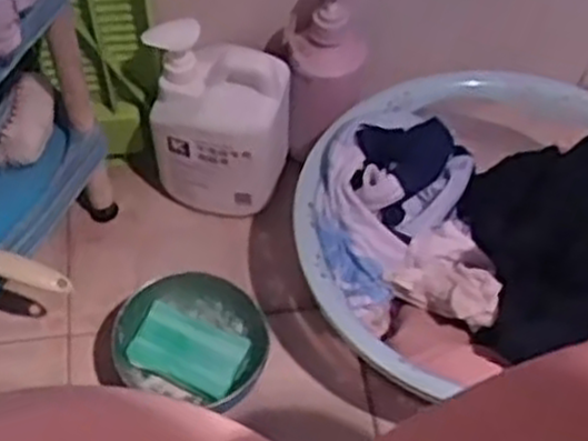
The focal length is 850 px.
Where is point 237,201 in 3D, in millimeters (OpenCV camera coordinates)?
(-64, -21, 956)

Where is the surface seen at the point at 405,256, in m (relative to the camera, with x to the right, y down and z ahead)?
(0.106, 0.034, 0.845)

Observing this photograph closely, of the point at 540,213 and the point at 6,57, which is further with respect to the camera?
the point at 540,213

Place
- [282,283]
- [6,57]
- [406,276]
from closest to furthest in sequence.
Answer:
[6,57], [406,276], [282,283]

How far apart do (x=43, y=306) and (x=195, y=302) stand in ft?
0.58

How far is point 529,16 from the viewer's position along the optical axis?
4.470 feet

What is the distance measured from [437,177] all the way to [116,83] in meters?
0.36

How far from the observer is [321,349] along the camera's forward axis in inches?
35.13

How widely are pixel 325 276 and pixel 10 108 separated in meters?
0.35

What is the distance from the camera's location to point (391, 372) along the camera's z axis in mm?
736

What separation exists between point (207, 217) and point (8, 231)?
0.26 meters

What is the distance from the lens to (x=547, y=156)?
86.5 cm

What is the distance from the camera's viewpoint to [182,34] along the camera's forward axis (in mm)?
847

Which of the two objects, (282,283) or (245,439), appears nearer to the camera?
(245,439)

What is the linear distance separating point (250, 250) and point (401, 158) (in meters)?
0.20

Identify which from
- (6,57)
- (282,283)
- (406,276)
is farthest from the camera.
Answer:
(282,283)

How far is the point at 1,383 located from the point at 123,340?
0.15 meters

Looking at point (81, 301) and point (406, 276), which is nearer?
point (406, 276)

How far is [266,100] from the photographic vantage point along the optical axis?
34.48 inches

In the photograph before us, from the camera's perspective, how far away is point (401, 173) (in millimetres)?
874

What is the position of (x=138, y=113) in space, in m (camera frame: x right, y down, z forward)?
(-0.179, -0.123, 0.970)

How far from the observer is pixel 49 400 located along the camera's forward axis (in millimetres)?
674

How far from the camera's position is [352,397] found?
86.7 cm
